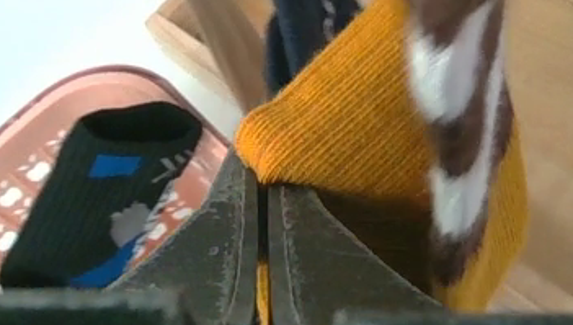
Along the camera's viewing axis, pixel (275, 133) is 4.6 in out.
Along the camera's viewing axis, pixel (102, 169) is 13.0 in out.
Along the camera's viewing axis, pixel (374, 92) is 4.6 in out.
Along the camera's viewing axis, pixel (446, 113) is 4.3 in out.
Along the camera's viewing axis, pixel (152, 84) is 15.5 in out.
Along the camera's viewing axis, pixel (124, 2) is 27.0 in out.
